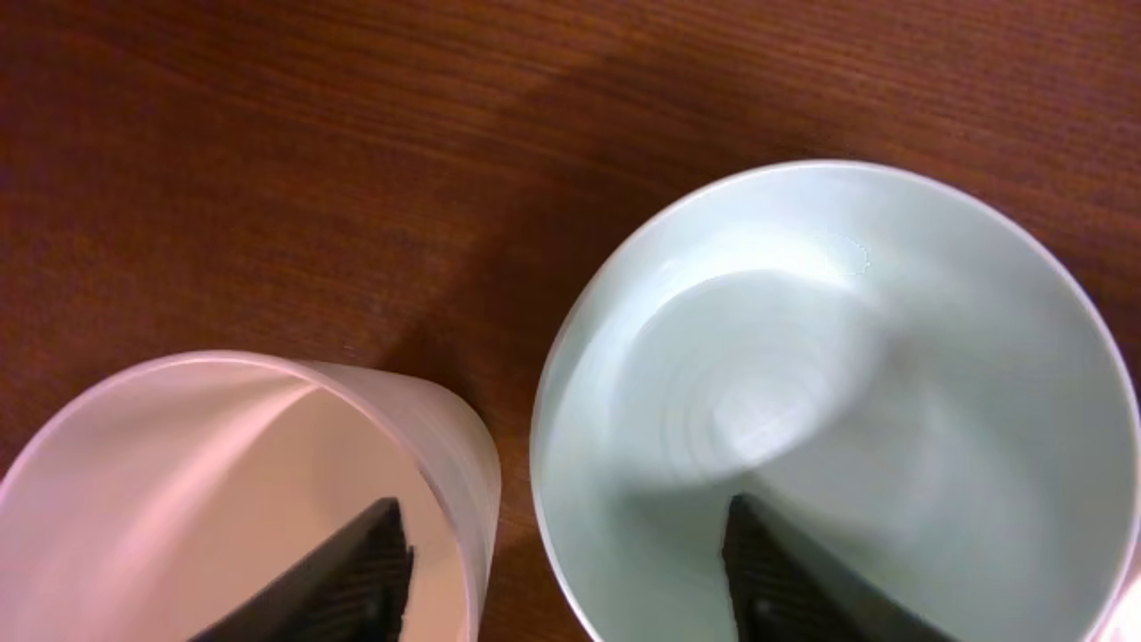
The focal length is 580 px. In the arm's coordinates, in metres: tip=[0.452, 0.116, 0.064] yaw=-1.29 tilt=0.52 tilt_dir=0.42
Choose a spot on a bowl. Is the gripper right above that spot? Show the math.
Bowl: pixel (833, 353)
Going straight down, the gripper lands at: (585, 461)
Gap right in the image ≈ 0.069 m
Gap up in the image ≈ 0.030 m
Image right, in the arm's axes = (cos(yaw), sin(yaw)) = (cos(-1.29), sin(-1.29)) = (0.277, -0.961)
Image up, in the arm's axes = (-sin(yaw), cos(yaw)) = (0.961, 0.277)
Move = gap right × image right + gap up × image up = 0.069 × (0.277, -0.961) + 0.030 × (0.961, 0.277) = (0.048, -0.058) m
Target = tip + move = (0.452, 0.116) + (0.048, -0.058) = (0.500, 0.058) m
Distance to move = √(0.048² + (-0.058)²) = 0.075 m
Lined up (within 0.02 m)? 0.075 ≥ 0.02, so no
